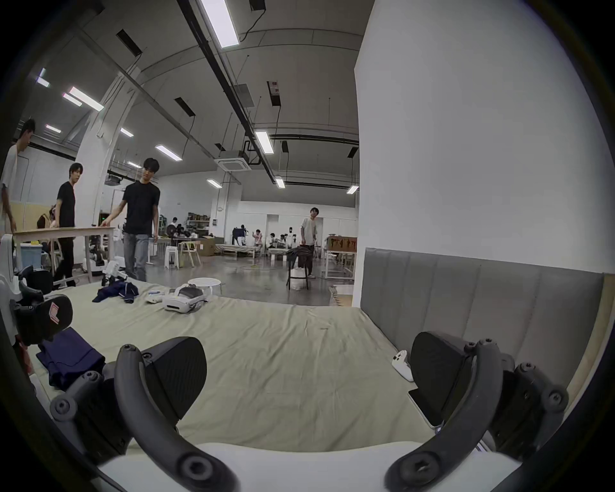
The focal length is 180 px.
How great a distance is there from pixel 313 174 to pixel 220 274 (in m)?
6.200

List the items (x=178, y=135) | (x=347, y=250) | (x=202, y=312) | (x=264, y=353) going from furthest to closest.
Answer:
(x=178, y=135), (x=347, y=250), (x=202, y=312), (x=264, y=353)

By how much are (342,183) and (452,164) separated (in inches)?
322.96

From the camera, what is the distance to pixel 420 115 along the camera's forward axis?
51.9cm

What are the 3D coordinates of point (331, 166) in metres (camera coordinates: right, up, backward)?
(1.130, 3.793, -8.037)

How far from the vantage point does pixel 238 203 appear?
737.6cm

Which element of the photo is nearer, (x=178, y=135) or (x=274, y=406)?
(x=274, y=406)

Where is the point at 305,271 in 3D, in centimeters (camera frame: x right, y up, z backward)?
(-3.6, -44.1, -321.9)

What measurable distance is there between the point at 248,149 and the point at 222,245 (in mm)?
3907

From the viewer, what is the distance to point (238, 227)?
7.151 meters

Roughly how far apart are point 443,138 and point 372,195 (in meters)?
0.769

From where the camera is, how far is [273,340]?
0.629 metres

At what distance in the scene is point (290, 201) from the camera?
756.6 centimetres

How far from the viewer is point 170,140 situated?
16.928 ft

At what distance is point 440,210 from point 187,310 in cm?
111.5

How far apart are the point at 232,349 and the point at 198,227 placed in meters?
8.021

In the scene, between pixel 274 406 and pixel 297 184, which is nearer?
pixel 274 406

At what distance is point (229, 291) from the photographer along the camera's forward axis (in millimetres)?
2826

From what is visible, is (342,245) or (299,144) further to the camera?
(299,144)

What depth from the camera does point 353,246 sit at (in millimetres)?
4331

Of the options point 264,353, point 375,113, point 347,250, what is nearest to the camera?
point 264,353

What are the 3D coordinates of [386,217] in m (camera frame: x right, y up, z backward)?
(0.430, 0.158, -0.925)

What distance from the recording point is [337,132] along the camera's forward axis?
5455 millimetres
